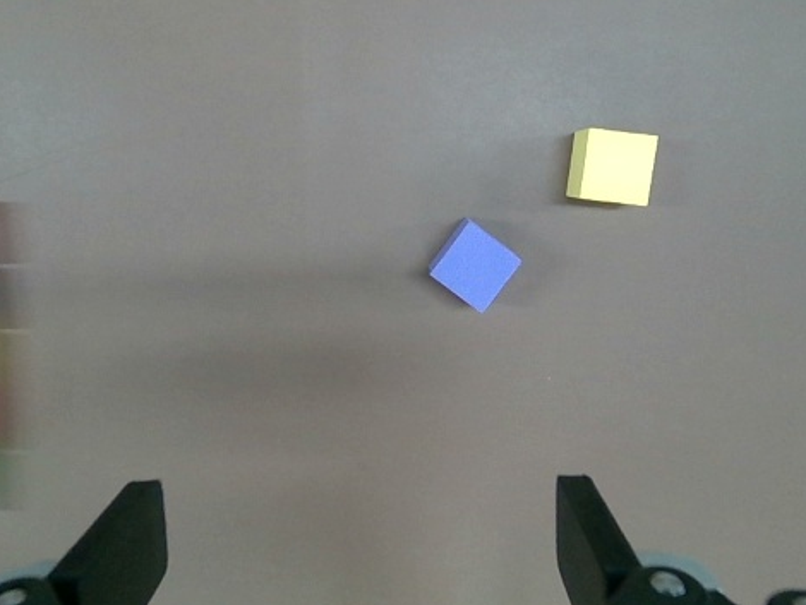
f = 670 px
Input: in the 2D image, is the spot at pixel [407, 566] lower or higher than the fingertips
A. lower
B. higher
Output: A. lower
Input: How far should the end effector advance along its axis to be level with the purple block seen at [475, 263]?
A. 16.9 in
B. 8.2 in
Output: A. 16.9 in
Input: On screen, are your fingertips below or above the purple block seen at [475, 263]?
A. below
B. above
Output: A. below
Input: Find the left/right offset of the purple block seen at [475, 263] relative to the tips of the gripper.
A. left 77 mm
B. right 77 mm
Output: B. right 77 mm
